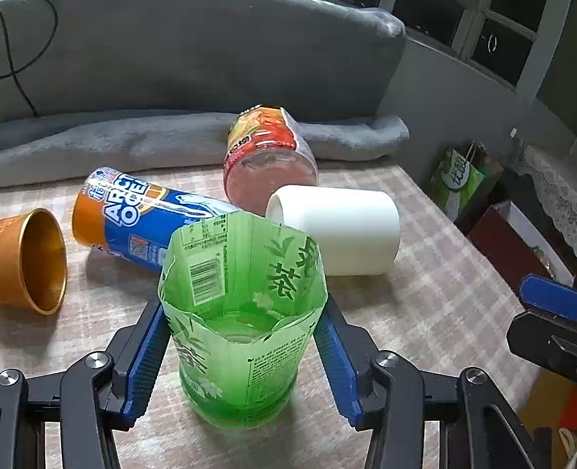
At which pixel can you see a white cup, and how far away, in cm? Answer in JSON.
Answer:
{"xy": [340, 230], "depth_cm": 22.5}

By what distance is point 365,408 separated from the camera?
7.0cm

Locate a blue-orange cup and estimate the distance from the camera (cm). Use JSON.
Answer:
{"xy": [146, 219], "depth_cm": 18.7}

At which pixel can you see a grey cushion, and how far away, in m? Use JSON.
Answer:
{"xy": [146, 46], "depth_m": 0.252}

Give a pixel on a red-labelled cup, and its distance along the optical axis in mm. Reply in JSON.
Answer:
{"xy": [269, 153], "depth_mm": 245}

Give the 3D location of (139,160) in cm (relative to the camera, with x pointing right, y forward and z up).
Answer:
(-14.7, 28.4, 7.3)

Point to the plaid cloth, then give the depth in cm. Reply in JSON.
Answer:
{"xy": [428, 337], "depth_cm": 25.2}

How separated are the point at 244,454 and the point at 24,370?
0.151 meters

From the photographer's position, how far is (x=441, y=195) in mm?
693

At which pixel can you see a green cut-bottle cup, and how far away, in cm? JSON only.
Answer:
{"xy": [240, 328], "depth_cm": 15.1}

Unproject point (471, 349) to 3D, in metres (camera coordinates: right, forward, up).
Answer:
(0.180, 0.253, -0.110)

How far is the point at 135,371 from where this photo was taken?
0.072 meters

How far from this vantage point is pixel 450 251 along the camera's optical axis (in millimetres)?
347

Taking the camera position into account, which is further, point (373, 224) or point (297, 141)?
point (297, 141)

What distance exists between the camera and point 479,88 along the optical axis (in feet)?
1.816

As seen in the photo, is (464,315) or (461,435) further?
(464,315)

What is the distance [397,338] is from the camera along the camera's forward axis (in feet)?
0.797

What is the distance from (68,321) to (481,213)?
33.53 inches

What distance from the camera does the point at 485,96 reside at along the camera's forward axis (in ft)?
1.920

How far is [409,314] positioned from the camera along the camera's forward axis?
0.265 m

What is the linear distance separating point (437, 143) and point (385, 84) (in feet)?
0.869

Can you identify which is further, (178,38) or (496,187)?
(496,187)

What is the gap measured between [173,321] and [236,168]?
0.177 metres
